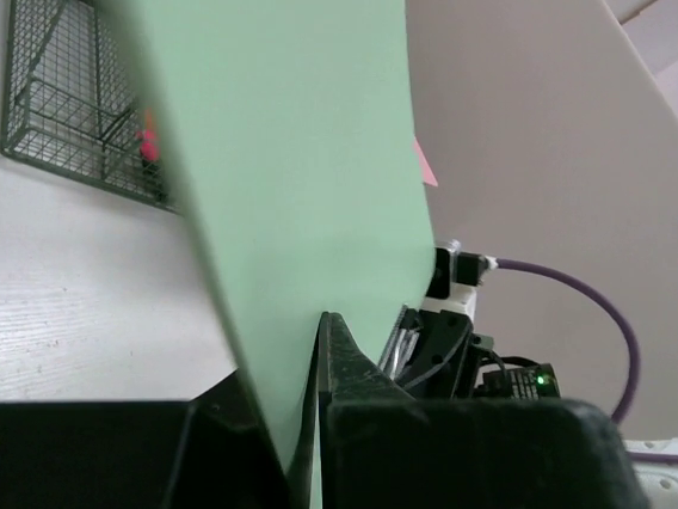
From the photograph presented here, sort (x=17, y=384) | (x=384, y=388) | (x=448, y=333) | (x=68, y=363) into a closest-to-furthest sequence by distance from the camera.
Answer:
(x=384, y=388) → (x=448, y=333) → (x=17, y=384) → (x=68, y=363)

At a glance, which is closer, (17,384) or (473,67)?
(17,384)

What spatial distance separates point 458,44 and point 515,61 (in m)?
0.099

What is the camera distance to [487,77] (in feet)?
2.478

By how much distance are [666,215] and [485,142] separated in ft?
0.903

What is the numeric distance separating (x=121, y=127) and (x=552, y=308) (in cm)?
63.6

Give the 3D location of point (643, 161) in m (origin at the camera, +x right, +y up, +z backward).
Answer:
(0.423, 0.128, -0.648)

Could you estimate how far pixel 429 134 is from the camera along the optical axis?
2.646 ft

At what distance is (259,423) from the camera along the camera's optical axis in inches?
2.44

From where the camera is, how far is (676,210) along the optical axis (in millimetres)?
629

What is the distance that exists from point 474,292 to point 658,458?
228mm

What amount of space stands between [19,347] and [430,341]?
0.311 meters

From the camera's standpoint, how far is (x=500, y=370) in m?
0.352

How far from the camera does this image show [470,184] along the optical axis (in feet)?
2.529

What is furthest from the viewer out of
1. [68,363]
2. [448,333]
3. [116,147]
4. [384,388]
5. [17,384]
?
[116,147]

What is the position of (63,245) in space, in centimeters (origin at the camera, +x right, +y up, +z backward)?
(-25.2, 0.8, -42.4)

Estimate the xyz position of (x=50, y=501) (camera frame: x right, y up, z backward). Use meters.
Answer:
(-0.019, -0.016, -0.029)

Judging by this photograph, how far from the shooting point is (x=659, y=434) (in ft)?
2.097

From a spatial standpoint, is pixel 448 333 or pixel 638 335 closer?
pixel 448 333

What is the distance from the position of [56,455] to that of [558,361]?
0.777 metres

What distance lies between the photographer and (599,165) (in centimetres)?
67.5

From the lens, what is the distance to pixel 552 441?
0.032 m

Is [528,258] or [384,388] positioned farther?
[528,258]
